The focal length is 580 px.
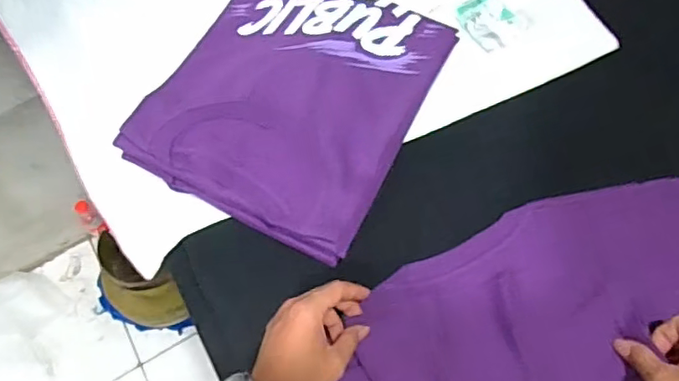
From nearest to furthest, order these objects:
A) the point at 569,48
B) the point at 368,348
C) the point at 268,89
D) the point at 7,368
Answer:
the point at 368,348, the point at 268,89, the point at 569,48, the point at 7,368

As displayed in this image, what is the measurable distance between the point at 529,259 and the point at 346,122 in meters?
0.242

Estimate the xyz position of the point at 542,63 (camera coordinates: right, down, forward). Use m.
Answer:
(0.257, -0.162, 0.737)

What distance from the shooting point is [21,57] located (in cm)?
78.0

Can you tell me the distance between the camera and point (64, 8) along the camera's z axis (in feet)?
2.529

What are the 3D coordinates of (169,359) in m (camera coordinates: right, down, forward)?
(-0.402, 0.397, 1.368)

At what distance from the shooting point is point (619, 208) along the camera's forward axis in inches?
25.50

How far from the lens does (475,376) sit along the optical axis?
0.593 meters

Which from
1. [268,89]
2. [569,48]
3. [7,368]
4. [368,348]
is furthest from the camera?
[7,368]

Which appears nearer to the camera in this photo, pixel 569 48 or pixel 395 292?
pixel 395 292

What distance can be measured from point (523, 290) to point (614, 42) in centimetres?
34.7

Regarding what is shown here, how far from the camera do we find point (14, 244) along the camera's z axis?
1.371 m

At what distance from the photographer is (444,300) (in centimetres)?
61.5

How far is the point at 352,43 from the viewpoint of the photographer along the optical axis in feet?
2.202

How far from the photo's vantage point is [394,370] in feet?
1.952

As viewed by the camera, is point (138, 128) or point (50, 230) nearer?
point (138, 128)

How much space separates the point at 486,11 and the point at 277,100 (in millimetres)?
310

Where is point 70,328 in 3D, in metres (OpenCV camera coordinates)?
(-0.652, 0.334, 1.392)

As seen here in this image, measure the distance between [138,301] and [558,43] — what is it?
3.236 ft

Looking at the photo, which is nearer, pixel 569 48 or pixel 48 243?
pixel 569 48

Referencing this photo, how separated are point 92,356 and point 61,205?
1.249ft

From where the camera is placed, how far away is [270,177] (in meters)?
0.619

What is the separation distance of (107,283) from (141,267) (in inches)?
22.27
